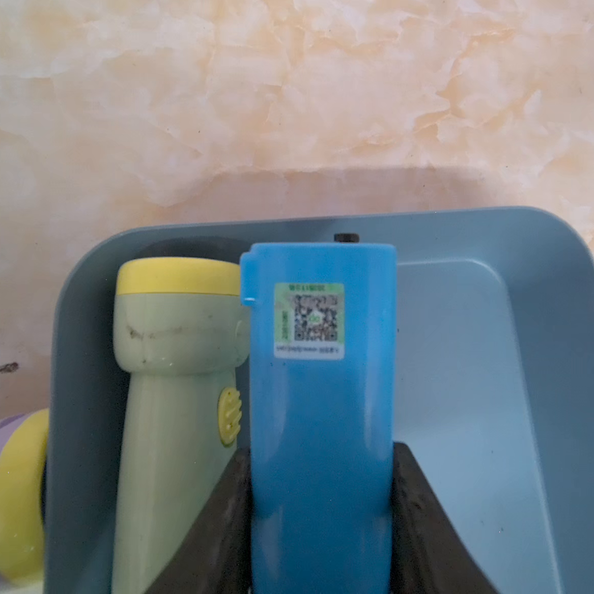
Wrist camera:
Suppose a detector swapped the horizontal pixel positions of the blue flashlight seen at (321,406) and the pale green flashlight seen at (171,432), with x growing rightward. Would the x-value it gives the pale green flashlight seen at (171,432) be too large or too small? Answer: too large
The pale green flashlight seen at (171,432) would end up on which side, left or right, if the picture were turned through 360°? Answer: left
